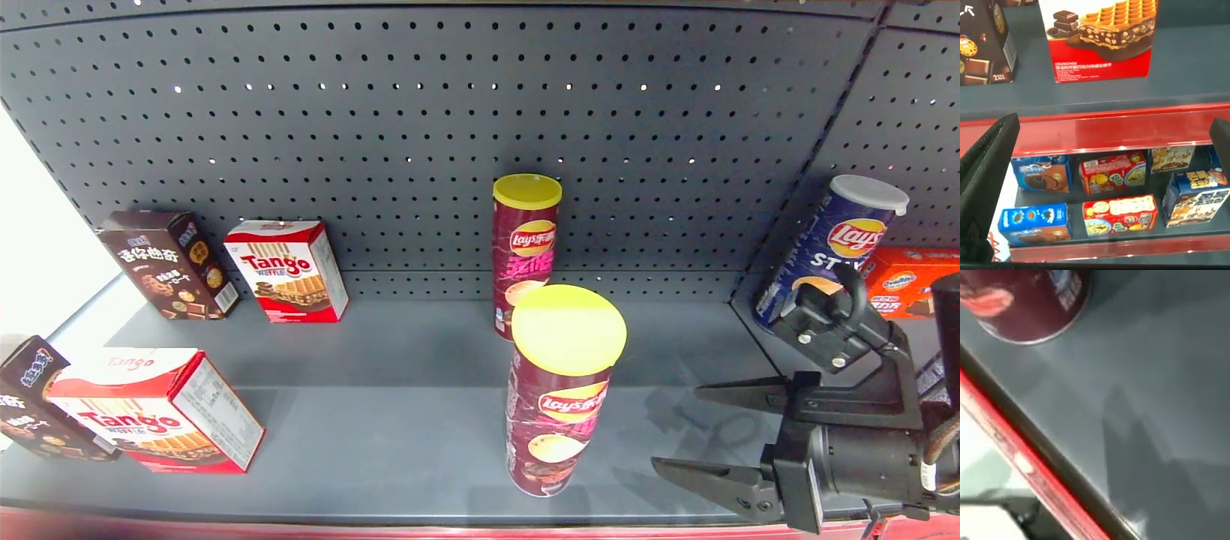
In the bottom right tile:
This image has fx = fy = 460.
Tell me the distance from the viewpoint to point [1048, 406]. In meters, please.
That's 0.240 m.
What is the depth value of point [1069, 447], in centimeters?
Maybe 23.3 cm.
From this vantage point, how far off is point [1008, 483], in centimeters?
I'd say 110.2 cm.
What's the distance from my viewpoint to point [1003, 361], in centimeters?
That's 25.1 cm.
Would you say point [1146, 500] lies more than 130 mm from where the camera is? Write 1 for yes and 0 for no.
1
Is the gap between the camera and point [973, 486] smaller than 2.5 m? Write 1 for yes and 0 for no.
1
